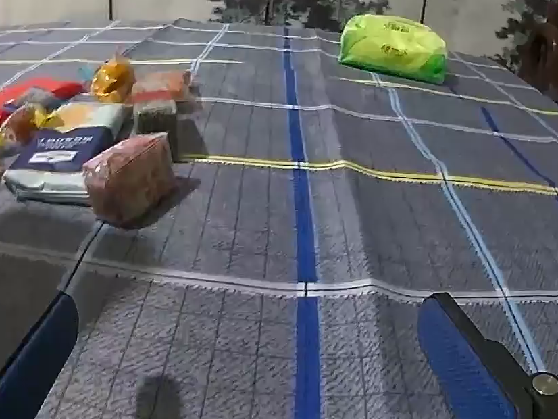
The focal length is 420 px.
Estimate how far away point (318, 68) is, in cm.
51.5
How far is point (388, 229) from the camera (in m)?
0.239
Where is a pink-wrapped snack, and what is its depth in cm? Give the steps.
Pixel: (129, 178)
Edges: (121, 140), (139, 218)
Size in the image = √((139 − 121)² + (218 − 140)²) = 80 px
True size ≈ 4.5 cm
Depth = focal length × true size / size in the image = 420 × 4.5 / 80 = 23.6 cm
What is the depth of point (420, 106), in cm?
42.9
